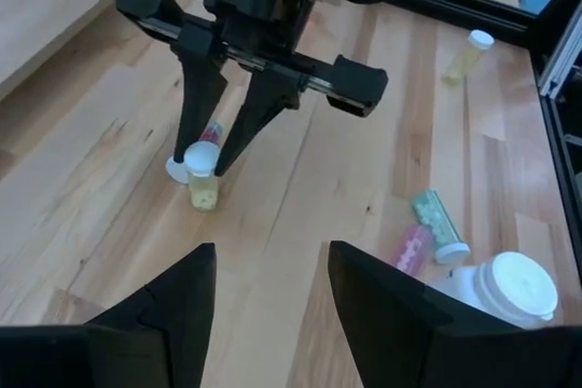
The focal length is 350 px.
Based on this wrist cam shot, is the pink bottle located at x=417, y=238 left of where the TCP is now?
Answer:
no
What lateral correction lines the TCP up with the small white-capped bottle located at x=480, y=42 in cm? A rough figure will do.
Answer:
26 to the right
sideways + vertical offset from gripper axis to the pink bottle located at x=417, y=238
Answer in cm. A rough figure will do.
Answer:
14 to the right, then 8 down
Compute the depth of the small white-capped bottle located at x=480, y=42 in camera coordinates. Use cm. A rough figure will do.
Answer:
39
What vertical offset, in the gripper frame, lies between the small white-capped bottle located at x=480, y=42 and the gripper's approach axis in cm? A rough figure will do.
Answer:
9 up
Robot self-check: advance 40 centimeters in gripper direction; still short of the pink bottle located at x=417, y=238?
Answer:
no
